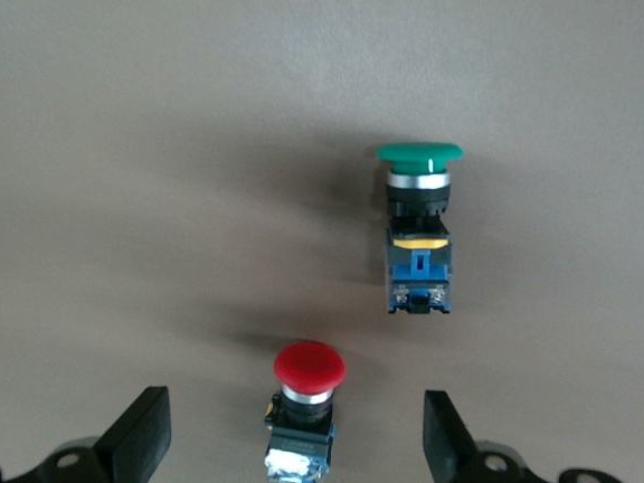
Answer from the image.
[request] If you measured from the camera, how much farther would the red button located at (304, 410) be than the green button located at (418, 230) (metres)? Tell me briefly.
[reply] Roughly 0.035 m farther from the camera.
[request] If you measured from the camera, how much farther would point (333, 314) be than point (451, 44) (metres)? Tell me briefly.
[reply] Roughly 0.045 m farther from the camera.
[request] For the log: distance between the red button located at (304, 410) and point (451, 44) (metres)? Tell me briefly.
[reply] Around 0.197 m.
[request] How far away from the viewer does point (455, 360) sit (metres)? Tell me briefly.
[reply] Roughly 0.246 m from the viewpoint.
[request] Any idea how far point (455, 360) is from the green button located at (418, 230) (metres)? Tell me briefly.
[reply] The distance is about 0.095 m.
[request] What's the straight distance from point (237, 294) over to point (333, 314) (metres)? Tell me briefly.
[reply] Estimated: 0.056 m.
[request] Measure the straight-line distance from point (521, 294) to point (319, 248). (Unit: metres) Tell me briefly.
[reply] Roughly 0.112 m.
